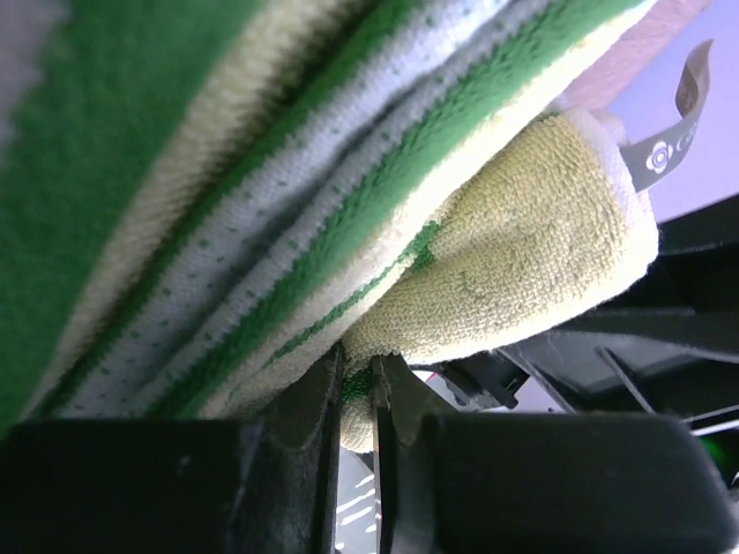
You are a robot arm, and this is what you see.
- how far away is the point at 661,342 from the camera in this shot
Use centimeters. Number only.
= 14
- What's the depth to the point at 415,158 (centimeters)? Number only.
= 9
- For this image, determine the depth of the point at 432,122. Use centimeters. Number only.
= 9
